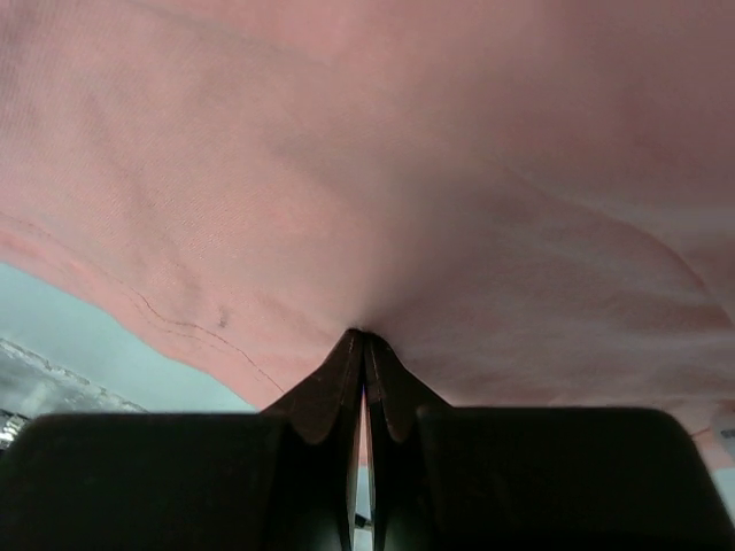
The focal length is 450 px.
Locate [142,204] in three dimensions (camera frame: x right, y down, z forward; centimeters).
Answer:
(-6.6, -2.1, 13.6)

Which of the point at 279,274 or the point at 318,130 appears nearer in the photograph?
the point at 318,130

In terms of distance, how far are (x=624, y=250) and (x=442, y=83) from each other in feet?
0.168

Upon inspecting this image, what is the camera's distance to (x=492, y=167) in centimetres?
8.8

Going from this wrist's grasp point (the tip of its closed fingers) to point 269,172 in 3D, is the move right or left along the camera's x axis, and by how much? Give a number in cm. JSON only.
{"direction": "left", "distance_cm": 2.3}

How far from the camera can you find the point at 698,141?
0.234ft

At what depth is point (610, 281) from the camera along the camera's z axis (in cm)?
9.9

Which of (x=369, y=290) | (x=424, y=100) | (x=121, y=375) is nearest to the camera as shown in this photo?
(x=424, y=100)

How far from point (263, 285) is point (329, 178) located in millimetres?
56

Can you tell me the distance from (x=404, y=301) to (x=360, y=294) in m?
0.014

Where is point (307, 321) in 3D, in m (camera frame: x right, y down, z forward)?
(-0.019, 0.017, 0.155)

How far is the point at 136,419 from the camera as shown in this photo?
0.034 metres

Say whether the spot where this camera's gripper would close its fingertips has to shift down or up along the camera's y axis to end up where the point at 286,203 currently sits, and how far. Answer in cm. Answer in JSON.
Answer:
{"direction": "up", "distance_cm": 3.9}

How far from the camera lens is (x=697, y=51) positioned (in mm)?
62

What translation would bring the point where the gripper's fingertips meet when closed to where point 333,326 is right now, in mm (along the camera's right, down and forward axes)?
(-10, -3, 2)

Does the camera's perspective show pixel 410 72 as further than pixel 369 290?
No

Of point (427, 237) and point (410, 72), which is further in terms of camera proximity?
point (427, 237)

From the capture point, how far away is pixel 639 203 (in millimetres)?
84

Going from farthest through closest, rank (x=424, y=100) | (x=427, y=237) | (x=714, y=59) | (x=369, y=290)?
(x=369, y=290) → (x=427, y=237) → (x=424, y=100) → (x=714, y=59)

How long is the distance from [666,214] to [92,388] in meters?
0.383

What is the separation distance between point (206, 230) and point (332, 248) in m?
0.041

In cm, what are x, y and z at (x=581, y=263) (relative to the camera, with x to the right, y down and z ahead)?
(4.7, -0.2, 9.8)

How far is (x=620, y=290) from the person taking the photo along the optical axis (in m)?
0.100

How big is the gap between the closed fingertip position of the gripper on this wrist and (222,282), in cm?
5.2

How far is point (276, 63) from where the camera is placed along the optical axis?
0.285ft

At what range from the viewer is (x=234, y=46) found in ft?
0.286

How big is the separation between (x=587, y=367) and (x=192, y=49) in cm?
12.5
